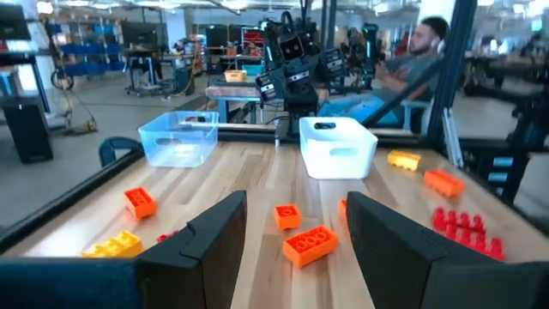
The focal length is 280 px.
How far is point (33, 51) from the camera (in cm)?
346.6
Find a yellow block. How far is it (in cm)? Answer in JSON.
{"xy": [401, 159], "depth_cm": 63.2}
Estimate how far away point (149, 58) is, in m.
4.384
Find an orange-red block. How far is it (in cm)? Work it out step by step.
Pixel: (307, 245)
Edges: (287, 256), (333, 233)
Size in the image = √((333 − 287)² + (256 − 233)²) = 51 px
Real size ≈ 6.8 cm
Depth = focal length × real size / size in the image = 280 × 6.8 / 51 = 37.3 cm
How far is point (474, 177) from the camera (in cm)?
59.0
